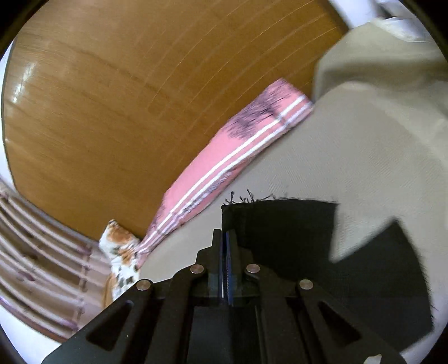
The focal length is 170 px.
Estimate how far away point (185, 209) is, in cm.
55.5
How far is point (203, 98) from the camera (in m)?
0.49
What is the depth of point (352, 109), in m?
0.27
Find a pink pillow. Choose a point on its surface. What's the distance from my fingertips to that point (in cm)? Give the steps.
Where the fingertips would meet: pixel (224, 237), depth ≈ 12.9 cm
Pink pillow: pixel (280, 106), depth ≈ 37.5 cm
Forward = object depth - fingertip depth = 37.5 - 12.9 = 24.6 cm
Right of the fingertips ≈ 14.1 cm
Down from the fingertips ≈ -24.1 cm
Total distance = √(forward² + right² + down²) = √(24.6² + 14.1² + (-24.1)²) = 37.2 cm
